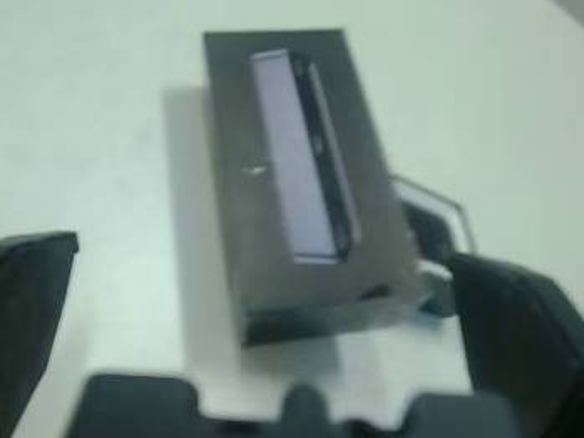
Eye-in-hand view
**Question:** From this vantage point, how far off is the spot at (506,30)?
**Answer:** About 50.9 cm.

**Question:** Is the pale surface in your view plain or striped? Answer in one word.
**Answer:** Plain

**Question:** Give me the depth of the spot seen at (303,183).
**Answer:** The camera is 16.0 cm from the spot seen at (303,183).

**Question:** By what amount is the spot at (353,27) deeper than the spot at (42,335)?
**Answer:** 22.4 cm farther.

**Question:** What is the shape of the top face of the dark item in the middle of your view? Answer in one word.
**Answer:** Rectangular

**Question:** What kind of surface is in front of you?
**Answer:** It is a plain, pale, whitish surface.

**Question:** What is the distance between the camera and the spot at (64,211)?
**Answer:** Approximately 14.0 cm.

